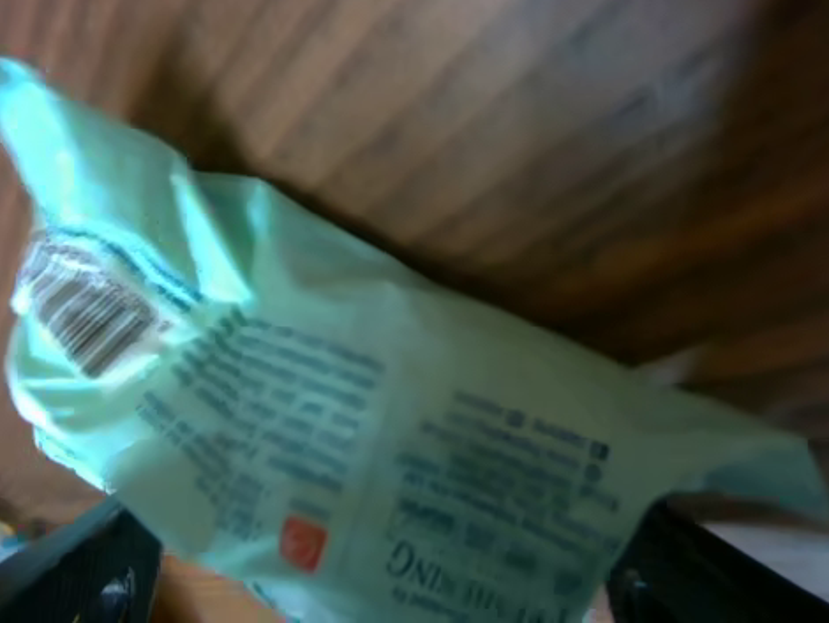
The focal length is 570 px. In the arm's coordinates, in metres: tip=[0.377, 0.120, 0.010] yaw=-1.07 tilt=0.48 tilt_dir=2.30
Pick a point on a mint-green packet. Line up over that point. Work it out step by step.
Mint-green packet: at (362, 443)
Going straight down, the gripper lands at: (431, 428)
Error right in the picture ≈ 0.001 m
Error up in the picture ≈ 0.023 m (measured in the arm's xy plane; from this camera angle, the point appears below the landing spot)
Picture right, in the arm's axes = (cos(yaw), sin(yaw)) = (cos(-1.07), sin(-1.07)) = (0.480, -0.877)
Picture up, in the arm's axes = (-sin(yaw), cos(yaw)) = (0.877, 0.480)
Move = error right × picture right + error up × picture up = 0.001 × (0.480, -0.877) + 0.023 × (0.877, 0.480) = (0.021, 0.010) m
New position = tip + move = (0.377, 0.120) + (0.021, 0.010) = (0.398, 0.130) m
Distance to move = √(0.021² + 0.010²) = 0.023 m
Lined up to begin with (within 0.02 m)? 0.023 ≥ 0.02, so no
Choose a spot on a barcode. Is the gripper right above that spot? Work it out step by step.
Barcode: at (96, 316)
Going straight down, the gripper lands at: (431, 428)
Error right in the picture ≈ -0.043 m
Error up in the picture ≈ 0.032 m
Picture right, in the arm's axes = (cos(yaw), sin(yaw)) = (cos(-1.07), sin(-1.07)) = (0.480, -0.877)
Picture up, in the arm's axes = (-sin(yaw), cos(yaw)) = (0.877, 0.480)
Move = error right × picture right + error up × picture up = -0.043 × (0.480, -0.877) + 0.032 × (0.877, 0.480) = (0.007, 0.053) m
New position = tip + move = (0.377, 0.120) + (0.007, 0.053) = (0.384, 0.173) m
Distance to move = √(0.007² + 0.053²) = 0.053 m
Lined up (within 0.02 m)? 0.053 ≥ 0.02, so no
